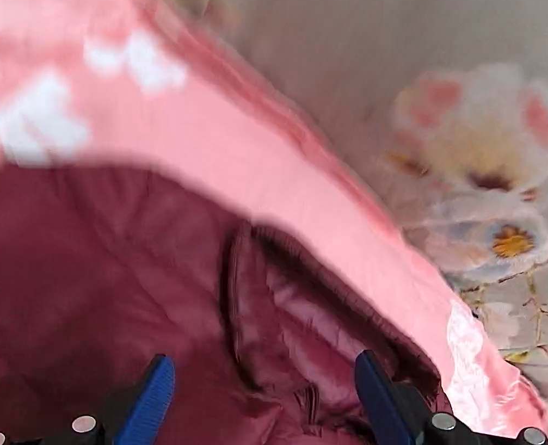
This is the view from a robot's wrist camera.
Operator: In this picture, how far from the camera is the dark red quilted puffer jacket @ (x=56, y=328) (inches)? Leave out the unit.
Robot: 5.4
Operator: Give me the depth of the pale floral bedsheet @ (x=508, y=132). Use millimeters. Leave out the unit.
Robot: 268
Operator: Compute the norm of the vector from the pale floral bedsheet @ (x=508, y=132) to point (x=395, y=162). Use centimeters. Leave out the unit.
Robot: 13.7
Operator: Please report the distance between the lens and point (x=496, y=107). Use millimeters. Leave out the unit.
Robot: 258
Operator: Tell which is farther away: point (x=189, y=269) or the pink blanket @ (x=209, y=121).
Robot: pink blanket @ (x=209, y=121)
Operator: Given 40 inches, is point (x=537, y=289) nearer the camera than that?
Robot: yes
